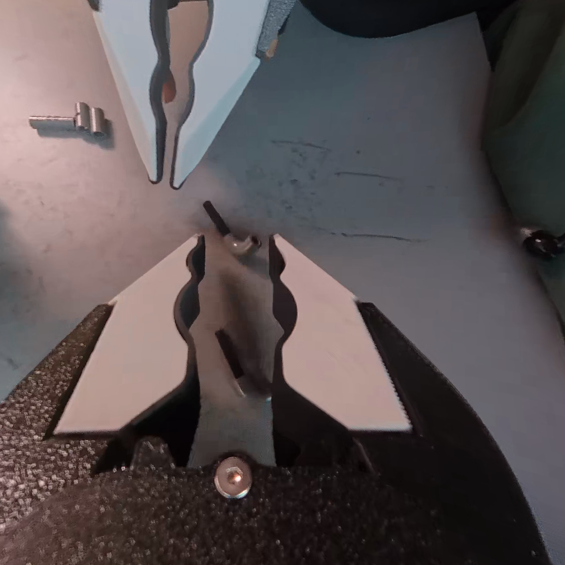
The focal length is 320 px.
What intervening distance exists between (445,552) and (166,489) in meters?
0.041

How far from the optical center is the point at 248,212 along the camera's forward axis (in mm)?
171

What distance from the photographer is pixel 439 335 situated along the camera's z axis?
17.0 cm

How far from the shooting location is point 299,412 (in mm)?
72

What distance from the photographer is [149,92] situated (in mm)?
122

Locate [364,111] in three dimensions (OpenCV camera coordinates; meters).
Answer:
(0.047, -0.104, 0.198)

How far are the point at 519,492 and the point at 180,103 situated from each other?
211 millimetres

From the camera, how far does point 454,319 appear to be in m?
0.174

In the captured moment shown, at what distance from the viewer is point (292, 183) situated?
0.179m

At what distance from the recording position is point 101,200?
0.520 ft

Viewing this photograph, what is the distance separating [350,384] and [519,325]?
0.144m

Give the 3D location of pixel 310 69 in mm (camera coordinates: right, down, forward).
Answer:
(15, -134, 201)

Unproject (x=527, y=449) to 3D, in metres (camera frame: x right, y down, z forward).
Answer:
(0.107, 0.074, 0.163)

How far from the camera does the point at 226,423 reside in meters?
0.143

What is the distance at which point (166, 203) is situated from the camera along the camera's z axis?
0.539 feet
